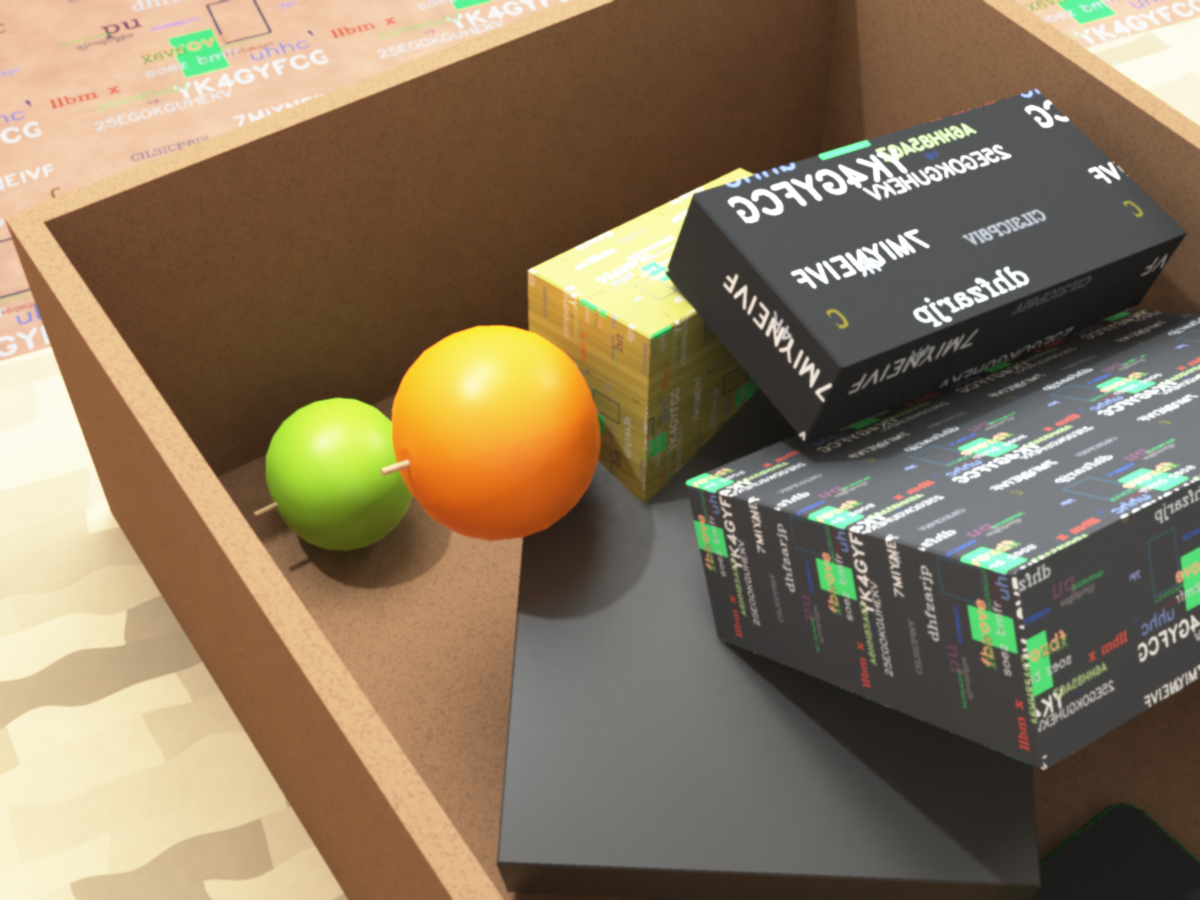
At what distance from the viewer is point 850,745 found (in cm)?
57.6

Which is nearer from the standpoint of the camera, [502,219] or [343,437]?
[343,437]

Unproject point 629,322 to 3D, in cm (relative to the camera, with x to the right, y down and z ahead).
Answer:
(1.0, -4.5, 58.4)

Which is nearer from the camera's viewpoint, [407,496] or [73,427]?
[407,496]

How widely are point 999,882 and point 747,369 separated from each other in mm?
193

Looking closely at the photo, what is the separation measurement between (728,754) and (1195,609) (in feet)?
0.552

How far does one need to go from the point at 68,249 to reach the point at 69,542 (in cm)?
15.9

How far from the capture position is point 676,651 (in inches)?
23.41

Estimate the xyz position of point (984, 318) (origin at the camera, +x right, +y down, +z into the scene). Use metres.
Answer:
(0.133, -0.045, 0.569)

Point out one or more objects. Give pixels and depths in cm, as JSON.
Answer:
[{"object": "box", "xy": [917, 258], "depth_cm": 57.5}]

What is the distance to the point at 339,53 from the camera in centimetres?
222.8

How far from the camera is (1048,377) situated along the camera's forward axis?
605 mm

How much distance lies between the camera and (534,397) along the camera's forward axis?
0.564m

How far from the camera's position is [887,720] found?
579 millimetres

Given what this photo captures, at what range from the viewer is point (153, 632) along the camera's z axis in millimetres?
686

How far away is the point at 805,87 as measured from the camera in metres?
0.800

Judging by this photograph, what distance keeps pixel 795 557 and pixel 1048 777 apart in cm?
17.4

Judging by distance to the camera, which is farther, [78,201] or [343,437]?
[343,437]
